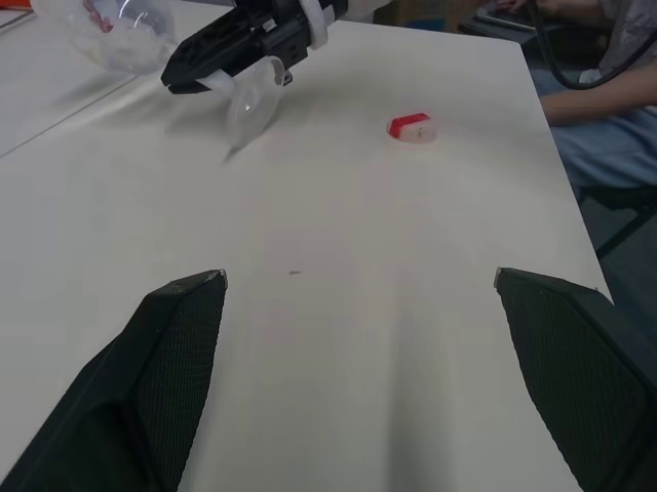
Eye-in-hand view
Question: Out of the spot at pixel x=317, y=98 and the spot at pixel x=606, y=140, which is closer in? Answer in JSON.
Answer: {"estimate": "spot at pixel x=317, y=98"}

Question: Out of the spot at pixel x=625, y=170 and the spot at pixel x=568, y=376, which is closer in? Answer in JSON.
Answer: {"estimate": "spot at pixel x=568, y=376"}

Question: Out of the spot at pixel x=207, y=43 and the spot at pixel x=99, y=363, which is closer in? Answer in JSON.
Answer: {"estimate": "spot at pixel x=99, y=363"}

